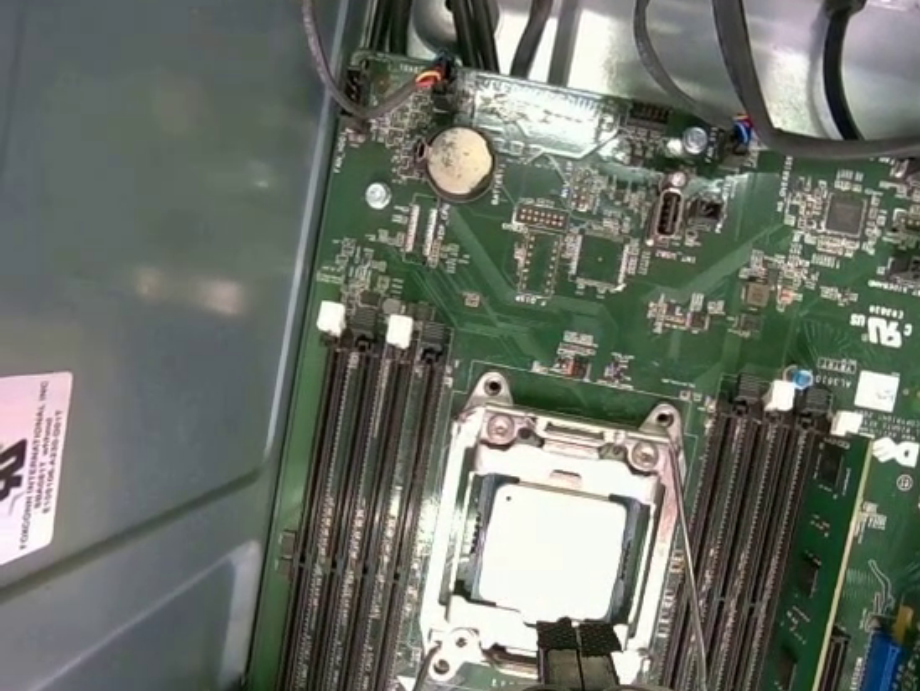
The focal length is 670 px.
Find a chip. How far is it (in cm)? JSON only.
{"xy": [847, 207], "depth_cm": 20.9}
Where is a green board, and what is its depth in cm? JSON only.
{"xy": [605, 322], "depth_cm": 21.1}
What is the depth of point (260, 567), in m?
0.216
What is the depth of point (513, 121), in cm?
20.7
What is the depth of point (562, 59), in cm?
22.0
